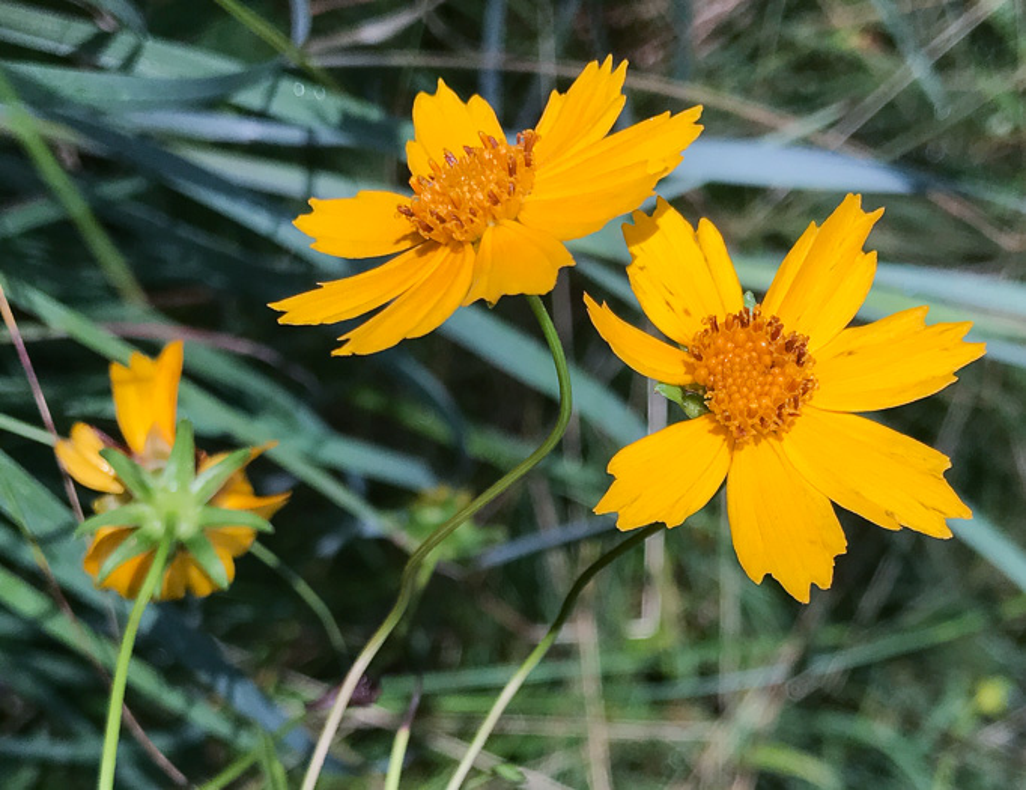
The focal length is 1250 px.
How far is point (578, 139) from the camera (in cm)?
13.6
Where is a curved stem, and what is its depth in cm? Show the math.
Location: (539, 653)
Endpoints: (446, 789), (653, 524)
Span in pixels = √((653 − 446)² + (789 − 524)²) = 336 px
Real span ≈ 3.5 cm
Distance = focal length × real span / span in pixels = 1250 × 3.5 / 336 = 13.0 cm
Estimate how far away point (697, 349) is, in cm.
13.5
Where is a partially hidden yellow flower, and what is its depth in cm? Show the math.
Location: (485, 208)
Endpoints: (280, 319), (698, 109)
Span in pixels = √((698 − 280)² + (319 − 109)²) = 468 px
Real span ≈ 5.1 cm
Distance = focal length × real span / span in pixels = 1250 × 5.1 / 468 = 13.6 cm
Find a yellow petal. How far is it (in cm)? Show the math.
Location: (874, 471)
Endpoints: (792, 428), (966, 518)
Span in pixels = √((966 − 792)² + (518 − 428)²) = 196 px
Real span ≈ 2.0 cm
Distance = focal length × real span / span in pixels = 1250 × 2.0 / 196 = 12.8 cm
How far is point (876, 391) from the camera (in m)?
0.133
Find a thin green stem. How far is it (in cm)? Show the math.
Location: (438, 536)
Endpoints: (303, 789), (564, 355)
Span in pixels = √((564 − 303)² + (789 − 355)²) = 506 px
Real span ≈ 5.2 cm
Distance = focal length × real span / span in pixels = 1250 × 5.2 / 506 = 12.8 cm
